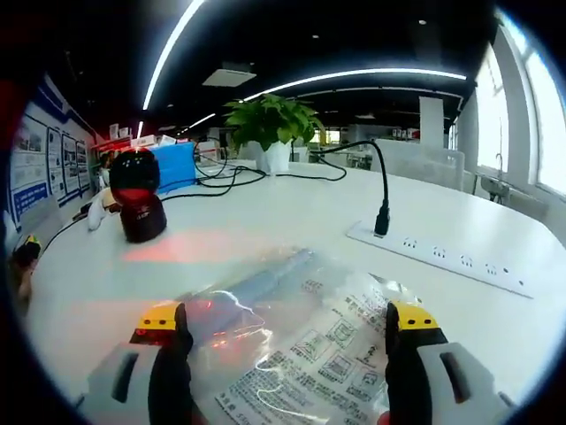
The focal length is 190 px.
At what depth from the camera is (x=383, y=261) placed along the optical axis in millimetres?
173

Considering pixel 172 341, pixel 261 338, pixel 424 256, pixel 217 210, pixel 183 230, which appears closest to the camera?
pixel 172 341

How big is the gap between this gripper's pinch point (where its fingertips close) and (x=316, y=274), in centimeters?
1.7

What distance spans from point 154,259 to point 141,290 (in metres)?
0.056

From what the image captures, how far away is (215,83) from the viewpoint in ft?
10.344

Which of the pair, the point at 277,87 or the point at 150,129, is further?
the point at 150,129

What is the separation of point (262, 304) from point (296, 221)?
0.167 m

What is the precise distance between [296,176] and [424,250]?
47.3 centimetres

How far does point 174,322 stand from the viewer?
0.068 metres

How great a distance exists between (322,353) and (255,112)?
2.157ft

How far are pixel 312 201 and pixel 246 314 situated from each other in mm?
278

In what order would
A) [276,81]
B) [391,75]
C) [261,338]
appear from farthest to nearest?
[276,81] → [391,75] → [261,338]

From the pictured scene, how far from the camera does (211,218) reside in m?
0.289

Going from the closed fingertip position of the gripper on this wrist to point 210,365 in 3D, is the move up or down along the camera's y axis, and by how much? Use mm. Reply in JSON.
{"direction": "down", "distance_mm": 22}

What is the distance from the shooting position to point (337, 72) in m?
2.871

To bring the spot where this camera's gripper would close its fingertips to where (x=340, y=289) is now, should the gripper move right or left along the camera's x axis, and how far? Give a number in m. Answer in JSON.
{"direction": "right", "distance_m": 0.021}

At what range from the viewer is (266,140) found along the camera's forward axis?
1.988 ft

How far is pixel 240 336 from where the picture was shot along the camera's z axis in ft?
0.288

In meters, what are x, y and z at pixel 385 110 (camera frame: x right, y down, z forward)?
(2.439, -2.894, 3.977)

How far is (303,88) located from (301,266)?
4954mm

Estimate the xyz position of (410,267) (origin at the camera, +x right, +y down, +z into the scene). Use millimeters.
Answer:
(118, 50, 159)

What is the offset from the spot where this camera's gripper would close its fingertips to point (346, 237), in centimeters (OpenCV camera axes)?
(5.3, -3.2, 9.6)

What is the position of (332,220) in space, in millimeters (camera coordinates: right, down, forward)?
(57, 2, 275)

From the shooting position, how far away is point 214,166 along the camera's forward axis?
91.7cm

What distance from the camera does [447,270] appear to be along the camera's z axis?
143 mm

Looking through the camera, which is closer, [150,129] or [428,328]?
[428,328]
